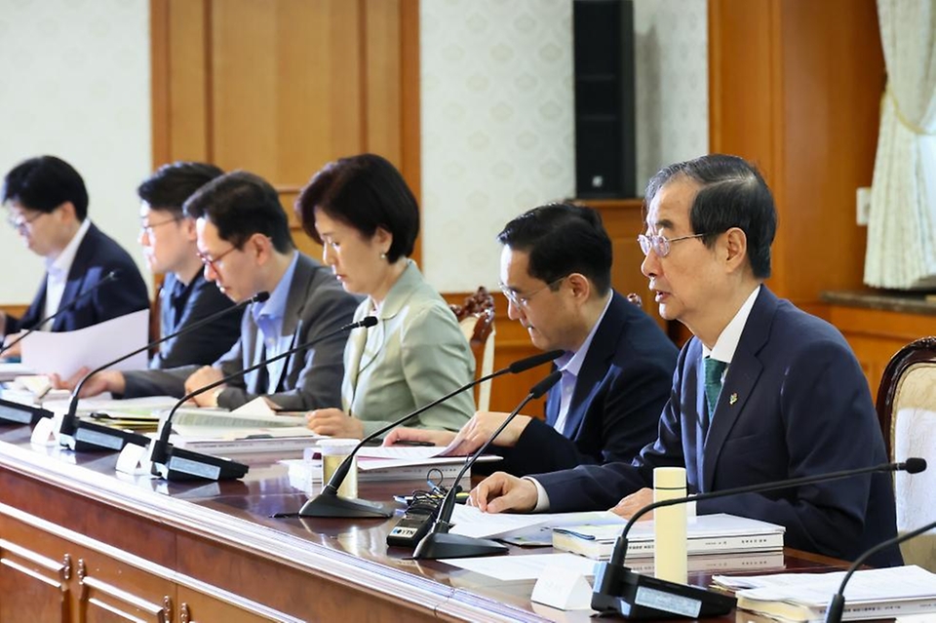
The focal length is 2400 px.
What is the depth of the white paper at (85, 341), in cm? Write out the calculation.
Opposite edges: (21, 356), (148, 338)
Physical size ~ 34.1 cm
Size in pixels = sqrt((148 - 21)**2 + (356 - 338)**2) = 128 px
Depth = focal length * physical size / size in pixels = 2400 * 34.1 / 128 = 639.4 cm
